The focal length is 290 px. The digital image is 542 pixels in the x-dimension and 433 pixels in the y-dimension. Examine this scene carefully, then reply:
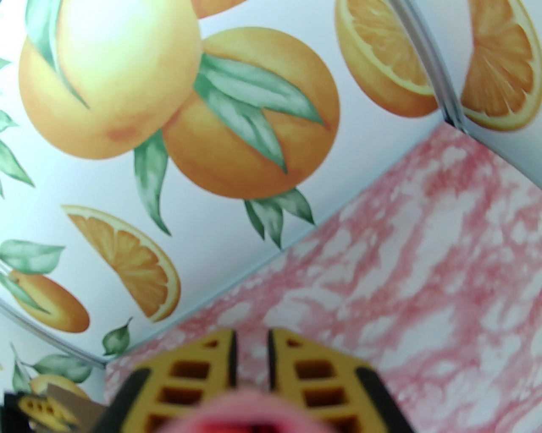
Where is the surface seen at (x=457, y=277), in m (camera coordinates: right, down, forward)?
(0.250, 0.090, 0.264)

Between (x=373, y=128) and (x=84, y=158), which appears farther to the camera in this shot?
(x=373, y=128)

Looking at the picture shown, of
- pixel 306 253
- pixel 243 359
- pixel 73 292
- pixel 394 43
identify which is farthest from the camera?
pixel 73 292

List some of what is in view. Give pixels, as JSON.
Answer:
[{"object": "blurred pink cutter", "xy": [253, 412]}]

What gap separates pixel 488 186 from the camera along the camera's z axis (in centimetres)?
28.8

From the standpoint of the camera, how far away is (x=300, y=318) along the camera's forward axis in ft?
1.30

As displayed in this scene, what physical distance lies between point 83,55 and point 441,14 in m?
0.51

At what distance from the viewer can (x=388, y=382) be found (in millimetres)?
245

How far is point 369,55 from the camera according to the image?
358 millimetres

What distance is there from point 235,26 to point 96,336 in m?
0.83

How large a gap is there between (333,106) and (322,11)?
0.497ft

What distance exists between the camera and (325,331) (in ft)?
1.16

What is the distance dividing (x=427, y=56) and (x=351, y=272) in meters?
0.38

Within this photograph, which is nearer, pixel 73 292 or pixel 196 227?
pixel 196 227

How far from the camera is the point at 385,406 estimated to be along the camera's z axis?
4.2cm

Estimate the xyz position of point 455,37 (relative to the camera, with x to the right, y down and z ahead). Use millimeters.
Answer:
(295, -242, 263)

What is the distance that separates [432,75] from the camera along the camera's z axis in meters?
0.37

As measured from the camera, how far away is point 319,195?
0.49 metres
